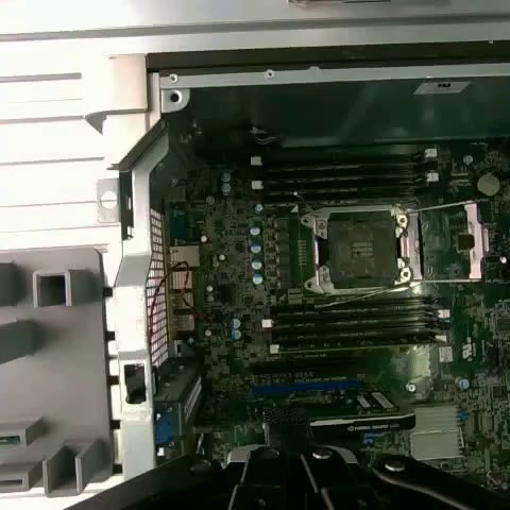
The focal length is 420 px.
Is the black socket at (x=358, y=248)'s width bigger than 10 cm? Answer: no
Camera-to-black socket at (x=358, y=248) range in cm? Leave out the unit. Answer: 36.3
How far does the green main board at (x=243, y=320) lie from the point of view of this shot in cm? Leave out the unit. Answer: 36.1
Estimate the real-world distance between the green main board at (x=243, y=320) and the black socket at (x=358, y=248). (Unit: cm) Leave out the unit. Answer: 11.6
